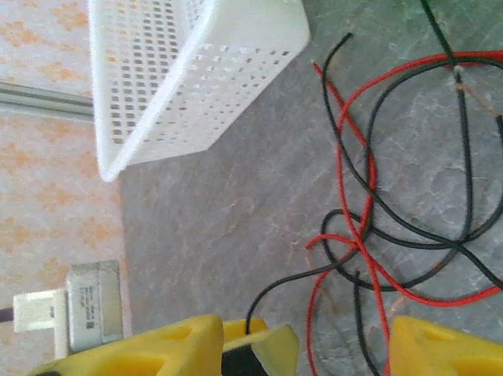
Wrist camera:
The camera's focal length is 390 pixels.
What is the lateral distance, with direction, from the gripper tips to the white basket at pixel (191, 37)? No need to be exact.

left by 0.07 metres

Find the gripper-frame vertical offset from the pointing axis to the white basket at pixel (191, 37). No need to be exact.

up by 0.05 metres

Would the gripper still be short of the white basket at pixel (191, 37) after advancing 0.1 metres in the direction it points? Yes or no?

yes

